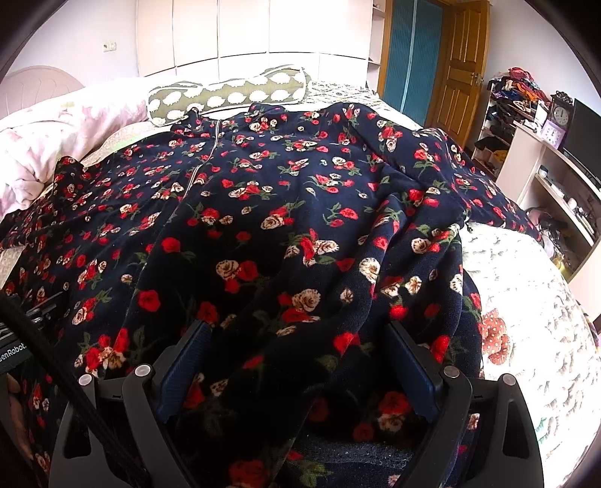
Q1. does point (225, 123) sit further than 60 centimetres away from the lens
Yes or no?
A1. no

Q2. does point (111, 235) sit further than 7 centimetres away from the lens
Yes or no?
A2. yes

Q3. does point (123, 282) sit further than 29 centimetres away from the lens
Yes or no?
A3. no

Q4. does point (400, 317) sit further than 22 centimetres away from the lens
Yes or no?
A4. no

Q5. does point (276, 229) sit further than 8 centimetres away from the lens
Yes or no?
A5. yes

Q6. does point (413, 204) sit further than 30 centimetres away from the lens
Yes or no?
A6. no

